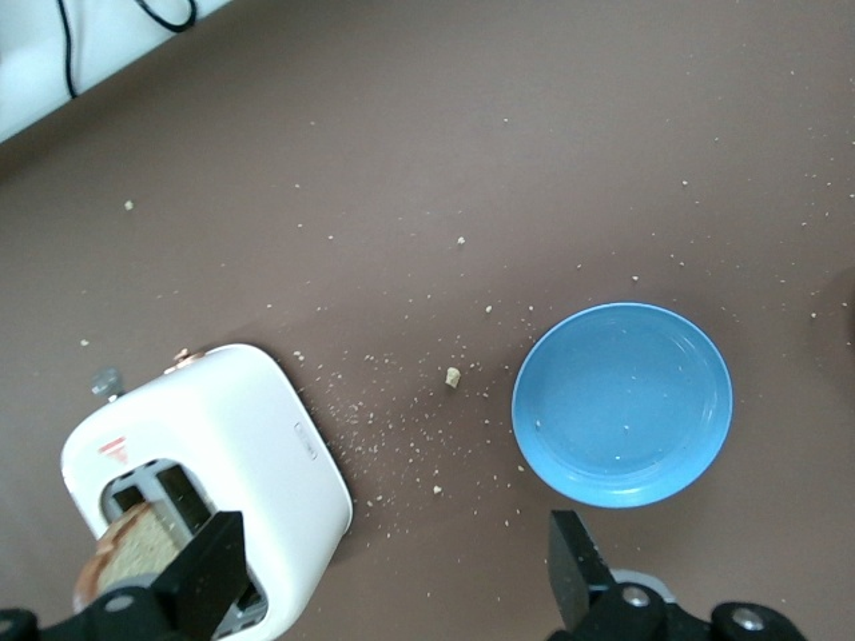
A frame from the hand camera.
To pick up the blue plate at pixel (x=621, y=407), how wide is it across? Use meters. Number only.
0.196
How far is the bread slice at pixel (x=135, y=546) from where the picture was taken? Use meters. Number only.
0.363
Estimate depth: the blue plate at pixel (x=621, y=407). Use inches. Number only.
19.3
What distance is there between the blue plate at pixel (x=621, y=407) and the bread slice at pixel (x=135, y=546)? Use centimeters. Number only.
41.9
